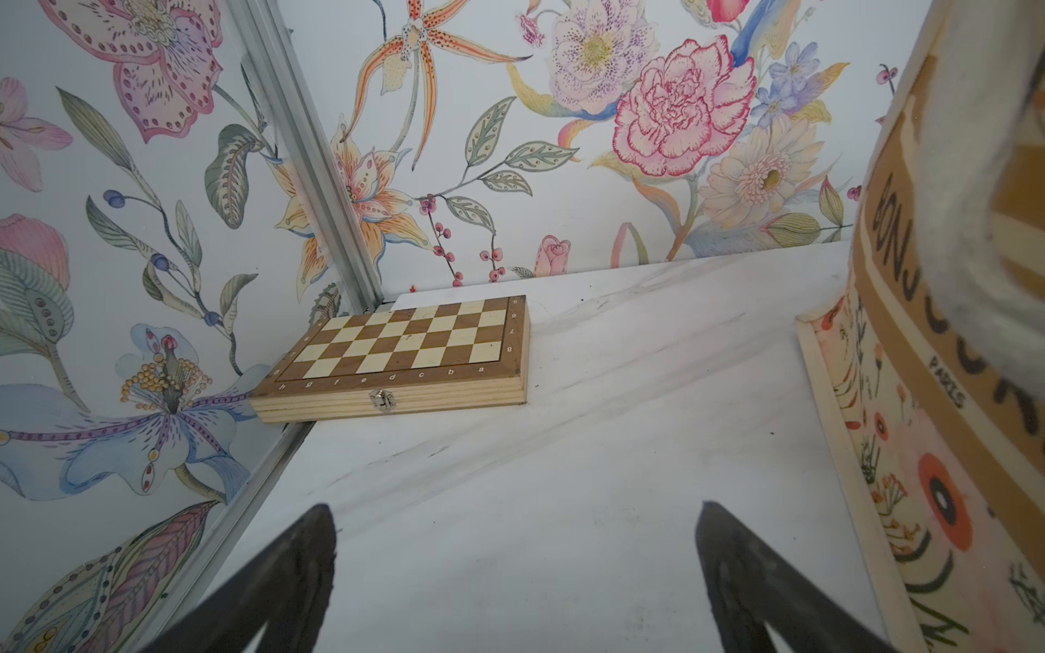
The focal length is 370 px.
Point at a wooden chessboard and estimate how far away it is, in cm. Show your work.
Position in the image: (433, 357)
Edges: (273, 369), (527, 349)
Size in pixels = sqrt((527 - 273)^2 + (369 - 349)^2) = 255 px
True size: about 24.0 cm
Depth = focal length * true size / size in pixels = 370 * 24.0 / 255 = 34.8 cm
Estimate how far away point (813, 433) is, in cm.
23.8
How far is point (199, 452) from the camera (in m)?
0.307
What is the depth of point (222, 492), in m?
0.322
